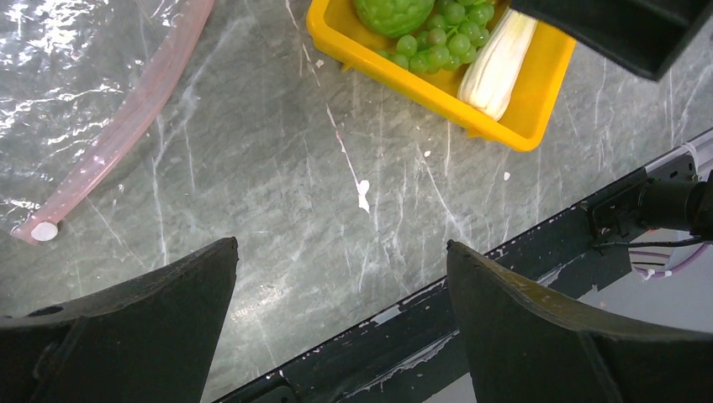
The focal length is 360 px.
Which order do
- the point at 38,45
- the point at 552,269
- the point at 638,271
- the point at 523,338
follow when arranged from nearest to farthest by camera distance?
the point at 523,338, the point at 38,45, the point at 552,269, the point at 638,271

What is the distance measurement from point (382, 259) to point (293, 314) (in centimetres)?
10.6

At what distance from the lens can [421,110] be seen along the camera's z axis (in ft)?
1.248

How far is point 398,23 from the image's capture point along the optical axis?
314 mm

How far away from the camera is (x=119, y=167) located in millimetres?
299

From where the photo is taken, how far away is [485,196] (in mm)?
413

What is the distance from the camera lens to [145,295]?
0.087 metres

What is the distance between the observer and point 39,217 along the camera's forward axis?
0.279 metres

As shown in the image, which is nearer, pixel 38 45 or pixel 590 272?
pixel 38 45

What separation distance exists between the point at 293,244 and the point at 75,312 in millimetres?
274

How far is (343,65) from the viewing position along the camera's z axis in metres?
0.348

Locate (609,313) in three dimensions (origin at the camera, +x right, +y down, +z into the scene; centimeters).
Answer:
(5.6, 2.4, 8.0)

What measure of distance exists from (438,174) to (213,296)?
1.009 feet

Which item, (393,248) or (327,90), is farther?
(393,248)

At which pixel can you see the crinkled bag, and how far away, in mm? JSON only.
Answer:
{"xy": [76, 75], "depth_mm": 284}

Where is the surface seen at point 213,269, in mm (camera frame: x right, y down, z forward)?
(-49, 23, 125)

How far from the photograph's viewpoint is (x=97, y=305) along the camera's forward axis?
81mm

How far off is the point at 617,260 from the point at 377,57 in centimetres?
42.8
